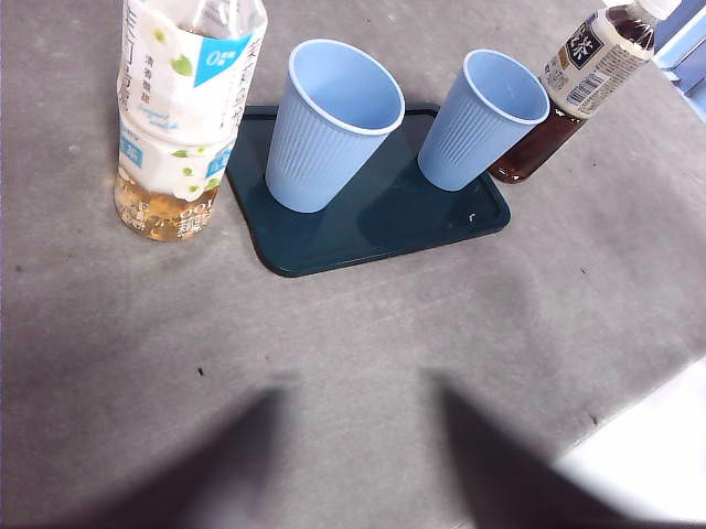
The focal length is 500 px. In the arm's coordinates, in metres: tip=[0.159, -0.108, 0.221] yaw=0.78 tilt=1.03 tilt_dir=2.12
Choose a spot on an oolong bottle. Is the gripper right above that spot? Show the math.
Oolong bottle: pixel (182, 109)
Where the gripper would land: (232, 524)
Gap right in the image: about -0.069 m
Gap up in the image: about 0.157 m
Image right, in the arm's axes = (cos(yaw), sin(yaw)) = (cos(0.78), sin(0.78)) = (0.711, 0.703)
Image up, in the arm's axes = (-sin(yaw), cos(yaw)) = (-0.703, 0.711)
Move = gap right * image right + gap up * image up = -0.069 * (0.711, 0.703) + 0.157 * (-0.703, 0.711) = (-0.159, 0.063) m
New position = tip + move = (0.159, -0.108) + (-0.159, 0.063) = (0.000, -0.045) m
Distance to move = sqrt((-0.159)^2 + 0.063^2) = 0.171 m
Lined up (within 0.02 m)? 0.171 >= 0.02, so no
